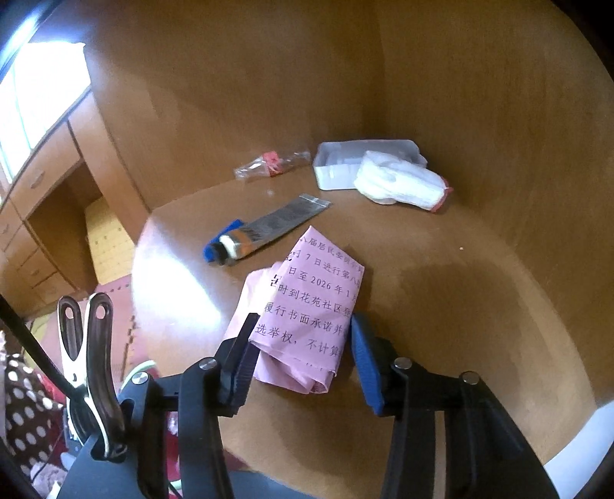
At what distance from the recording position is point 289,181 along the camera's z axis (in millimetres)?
274

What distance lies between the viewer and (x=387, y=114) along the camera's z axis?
275 millimetres

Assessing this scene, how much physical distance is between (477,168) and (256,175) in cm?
25.5

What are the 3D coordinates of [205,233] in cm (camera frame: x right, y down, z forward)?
(-10.8, -2.6, 23.2)

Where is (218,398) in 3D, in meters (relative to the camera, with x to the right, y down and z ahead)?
(-0.030, 0.047, 0.065)

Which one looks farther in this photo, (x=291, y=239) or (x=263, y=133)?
(x=263, y=133)

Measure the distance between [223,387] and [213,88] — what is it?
0.303m

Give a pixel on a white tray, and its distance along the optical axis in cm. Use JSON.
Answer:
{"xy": [345, 165], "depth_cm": 22.2}

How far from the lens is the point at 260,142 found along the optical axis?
28.1 cm

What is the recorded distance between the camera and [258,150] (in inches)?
11.33

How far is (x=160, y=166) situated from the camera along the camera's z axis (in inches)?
10.49

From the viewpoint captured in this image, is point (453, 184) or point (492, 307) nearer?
point (492, 307)

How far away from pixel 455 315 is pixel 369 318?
56 mm

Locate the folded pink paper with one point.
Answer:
(307,307)

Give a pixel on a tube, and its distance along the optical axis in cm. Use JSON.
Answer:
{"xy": [265, 230], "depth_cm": 19.7}

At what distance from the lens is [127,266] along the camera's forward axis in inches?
37.02

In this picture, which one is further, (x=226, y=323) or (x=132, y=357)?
(x=132, y=357)

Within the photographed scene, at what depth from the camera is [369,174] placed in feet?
0.616

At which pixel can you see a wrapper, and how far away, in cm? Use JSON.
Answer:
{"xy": [273, 165], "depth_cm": 27.6}

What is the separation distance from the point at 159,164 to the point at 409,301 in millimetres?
339

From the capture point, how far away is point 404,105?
23.0cm
